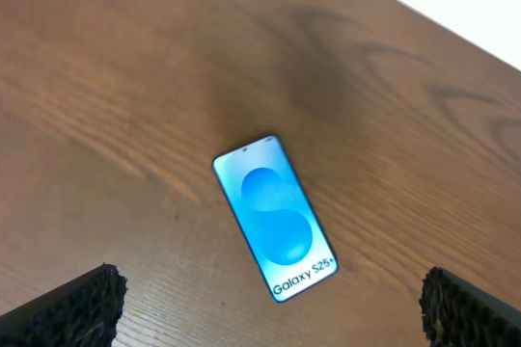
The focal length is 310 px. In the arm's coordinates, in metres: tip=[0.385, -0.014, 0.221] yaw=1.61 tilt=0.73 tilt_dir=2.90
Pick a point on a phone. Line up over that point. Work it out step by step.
Phone: pixel (293, 253)
Where the gripper would land: (219, 259)
Offset right in the picture ≈ 0.073 m
Offset up in the picture ≈ 0.006 m
Picture right, in the arm's axes = (cos(yaw), sin(yaw)) = (cos(1.61), sin(1.61)) = (-0.039, 0.999)
Picture up, in the arm's axes = (-sin(yaw), cos(yaw)) = (-0.999, -0.039)
Move = offset right × picture right + offset up × picture up = 0.073 × (-0.039, 0.999) + 0.006 × (-0.999, -0.039) = (-0.009, 0.073) m
Goal = tip + move = (0.385, -0.014) + (-0.009, 0.073) = (0.376, 0.059) m
Distance to move = √((-0.009)² + 0.073²) = 0.074 m
Lined up before the move (within 0.02 m)? 0.074 ≥ 0.02, so no
